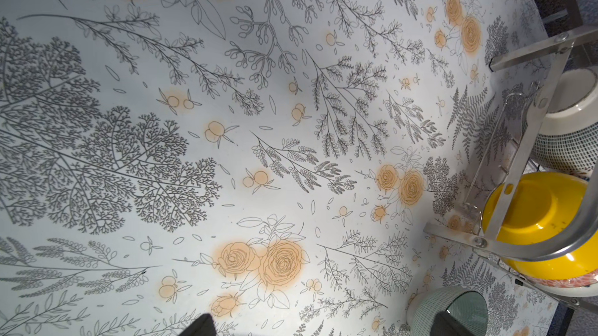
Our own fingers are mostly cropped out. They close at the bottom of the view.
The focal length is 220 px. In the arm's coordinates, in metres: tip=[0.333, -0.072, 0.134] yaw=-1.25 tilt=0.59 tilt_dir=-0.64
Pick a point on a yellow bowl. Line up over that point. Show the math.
Yellow bowl: pixel (548, 195)
Going straight down, the gripper lands at: (257, 240)
Offset right in the picture ≈ 0.249 m
Offset up in the picture ≈ 0.033 m
Picture right, in the arm's axes = (cos(yaw), sin(yaw)) = (cos(-1.25), sin(-1.25)) = (0.315, -0.949)
Picture up, in the arm's axes = (-sin(yaw), cos(yaw)) = (0.949, 0.315)
Move = offset right × picture right + offset up × picture up = 0.249 × (0.315, -0.949) + 0.033 × (0.949, 0.315) = (0.110, -0.226) m
Goal = tip + move = (0.333, -0.072) + (0.110, -0.226) = (0.443, -0.298) m
Distance to move = √(0.110² + (-0.226)²) = 0.251 m
Lined up before the move (within 0.02 m)? 0.251 ≥ 0.02, so no
